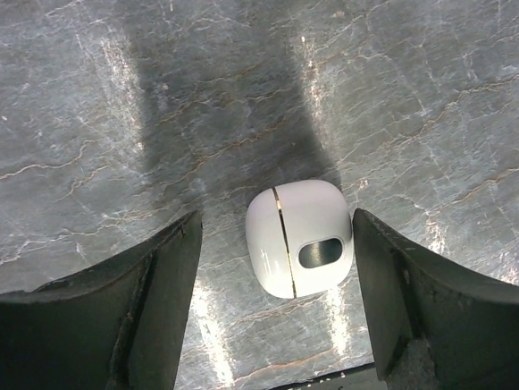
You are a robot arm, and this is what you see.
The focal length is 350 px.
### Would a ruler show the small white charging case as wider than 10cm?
no

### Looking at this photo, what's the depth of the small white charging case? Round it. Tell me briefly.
Roughly 14cm.

